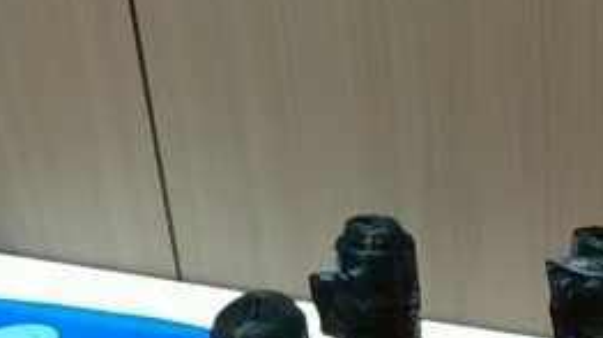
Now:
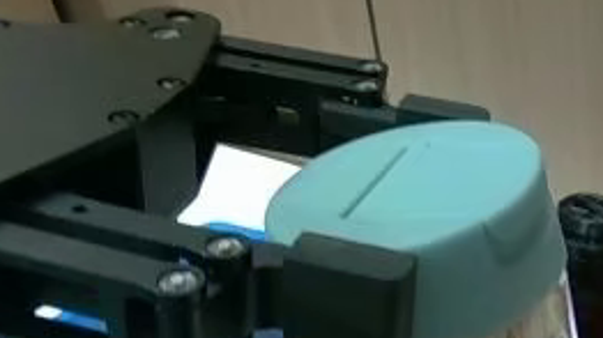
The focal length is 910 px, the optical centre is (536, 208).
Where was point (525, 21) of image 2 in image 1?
[303, 104]
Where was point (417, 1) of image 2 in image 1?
[197, 90]
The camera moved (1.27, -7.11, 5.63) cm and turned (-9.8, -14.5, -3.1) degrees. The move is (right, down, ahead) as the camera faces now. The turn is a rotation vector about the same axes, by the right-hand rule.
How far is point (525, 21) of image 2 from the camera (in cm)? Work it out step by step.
Same point in image 1: (303, 104)
Lens distortion: small
Without the rotation = (303, 104) rotated by (9.8, 14.5, 3.1) degrees = (545, -60)
Parallax in y = -60 - 21 = -81 px
Pixels from centre = -60 - 208 = -268 px
Depth = (focal length × move down - pixels from centre × move ahead) / parallax = (910 × (-7.11) - (-268) × 5.63) / (-81) = (-6470.1 - (-1508.84)) / (-81) = -4961.26 / (-81) = 61.3 cm
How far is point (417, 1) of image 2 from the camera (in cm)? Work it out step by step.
Same point in image 1: (197, 90)
Lens distortion: small
Without the rotation = (197, 90) rotated by (9.8, 14.5, 3.1) degrees = (445, -74)
Parallax in y = -74 - 1 = -75 px
Pixels from centre = -74 - 208 = -282 px
Depth = (focal length × move down - pixels from centre × move ahead) / parallax = (910 × (-7.11) - (-282) × 5.63) / (-75) = (-6470.1 - (-1587.66)) / (-75) = -4882.44 / (-75) = 65.1 cm
